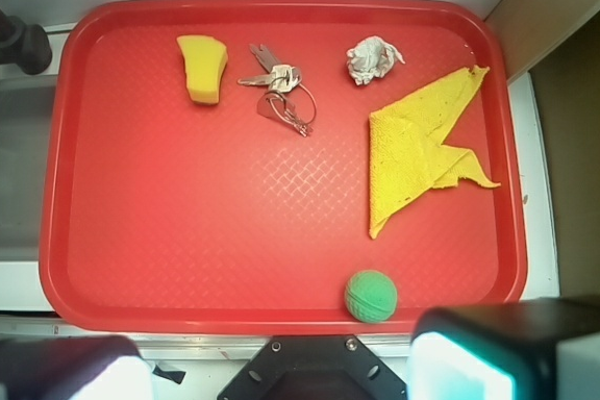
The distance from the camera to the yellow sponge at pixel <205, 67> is 0.296 m.
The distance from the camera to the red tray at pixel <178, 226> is 0.299 m.
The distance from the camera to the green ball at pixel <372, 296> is 0.271 m.
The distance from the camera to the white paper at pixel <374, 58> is 0.301 m.
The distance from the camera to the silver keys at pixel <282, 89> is 0.309 m.
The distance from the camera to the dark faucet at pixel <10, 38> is 0.282 m.
